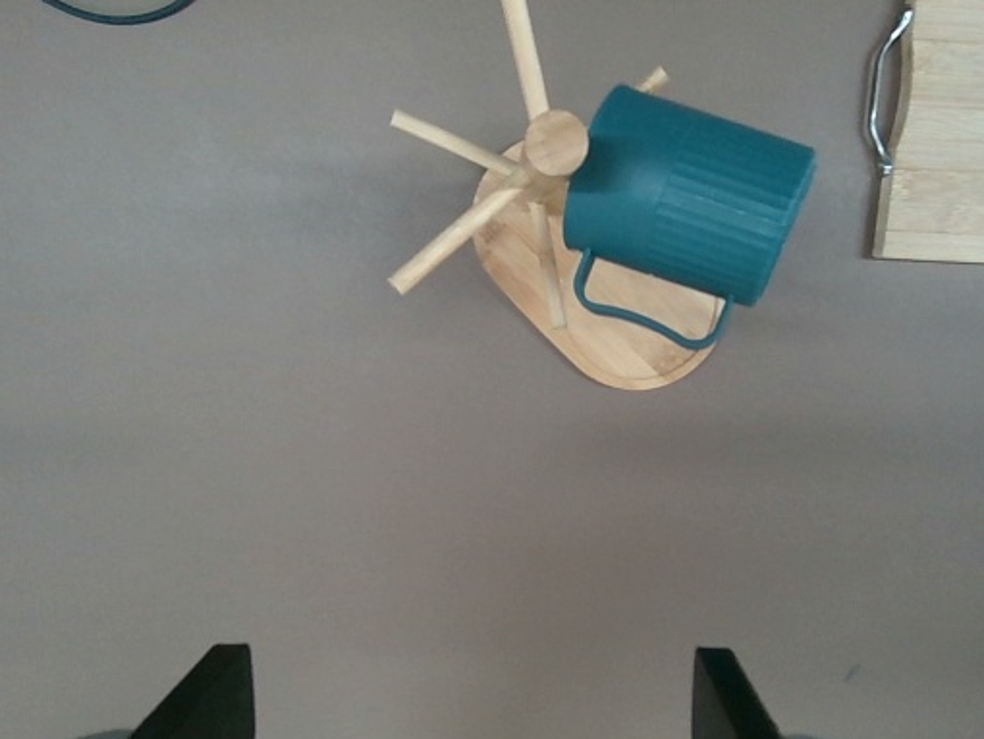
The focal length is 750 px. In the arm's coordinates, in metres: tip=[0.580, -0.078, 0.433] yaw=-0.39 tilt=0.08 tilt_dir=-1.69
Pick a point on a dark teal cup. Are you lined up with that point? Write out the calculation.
Dark teal cup: at (687, 197)
Spot straight below the gripper: (494, 395)
Gap right in the picture ≈ 0.087 m
Gap up in the picture ≈ 0.122 m
Picture right, in the arm's axes = (cos(yaw), sin(yaw)) = (cos(-0.39), sin(-0.39)) = (0.925, -0.380)
Picture up, in the arm's axes = (-sin(yaw), cos(yaw)) = (0.380, 0.925)
Move = gap right · picture right + gap up · picture up = 0.087 · (0.925, -0.380) + 0.122 · (0.380, 0.925) = (0.127, 0.080) m
Goal = tip + move = (0.580, -0.078) + (0.127, 0.080) = (0.707, 0.002) m
Distance to move = √(0.127² + 0.080²) = 0.150 m
Lined up (within 0.02 m)? 0.150 ≥ 0.02, so no
